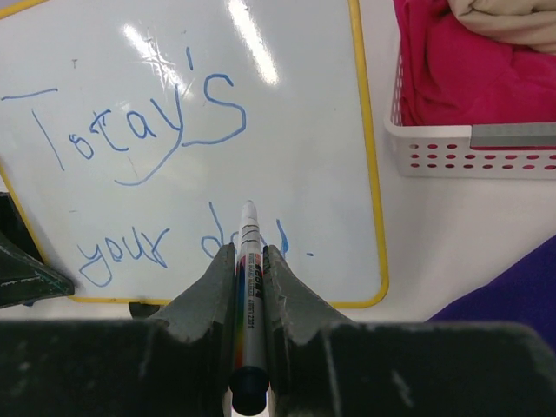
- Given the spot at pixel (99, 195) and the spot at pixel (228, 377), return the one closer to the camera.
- The spot at pixel (228, 377).
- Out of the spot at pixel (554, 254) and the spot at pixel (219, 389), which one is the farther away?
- The spot at pixel (554, 254).
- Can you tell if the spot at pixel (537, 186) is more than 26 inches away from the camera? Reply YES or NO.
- NO.
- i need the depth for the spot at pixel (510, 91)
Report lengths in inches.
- About 12.0 inches.
